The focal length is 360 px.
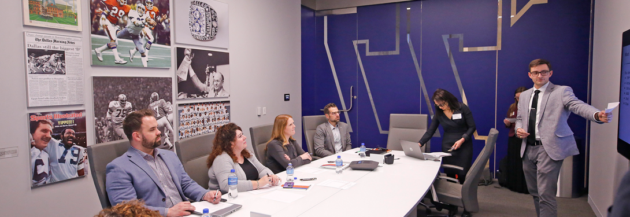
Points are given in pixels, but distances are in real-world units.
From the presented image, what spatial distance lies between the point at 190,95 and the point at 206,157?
1299 mm

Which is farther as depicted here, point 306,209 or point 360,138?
point 360,138

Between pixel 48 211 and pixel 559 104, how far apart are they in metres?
4.25

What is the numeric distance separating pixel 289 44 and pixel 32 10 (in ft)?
12.2

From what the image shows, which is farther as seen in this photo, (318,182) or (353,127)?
(353,127)

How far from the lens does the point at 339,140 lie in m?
4.81

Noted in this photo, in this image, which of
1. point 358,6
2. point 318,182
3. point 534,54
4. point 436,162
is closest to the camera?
point 318,182

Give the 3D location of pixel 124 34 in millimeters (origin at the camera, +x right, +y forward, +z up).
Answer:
(-1779, 3396, 691)

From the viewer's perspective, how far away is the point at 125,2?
3.39 metres

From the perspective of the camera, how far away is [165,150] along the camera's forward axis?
103 inches

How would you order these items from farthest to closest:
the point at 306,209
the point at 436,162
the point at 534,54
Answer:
the point at 534,54, the point at 436,162, the point at 306,209

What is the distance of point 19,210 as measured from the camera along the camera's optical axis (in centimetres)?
275

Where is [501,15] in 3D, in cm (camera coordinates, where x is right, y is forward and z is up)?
(271, 528, 135)

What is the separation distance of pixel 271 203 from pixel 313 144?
8.23ft

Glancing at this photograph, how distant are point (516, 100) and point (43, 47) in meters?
5.40

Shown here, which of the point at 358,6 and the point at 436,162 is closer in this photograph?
the point at 436,162

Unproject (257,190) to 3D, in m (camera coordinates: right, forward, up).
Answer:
(-0.40, 2.56, -0.58)

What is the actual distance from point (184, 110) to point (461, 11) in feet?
13.9

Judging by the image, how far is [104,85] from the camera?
3.25m

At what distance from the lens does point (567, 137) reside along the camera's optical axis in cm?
300

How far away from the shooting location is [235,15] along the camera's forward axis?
15.7ft

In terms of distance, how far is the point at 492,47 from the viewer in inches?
211

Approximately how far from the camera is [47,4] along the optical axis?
283 centimetres
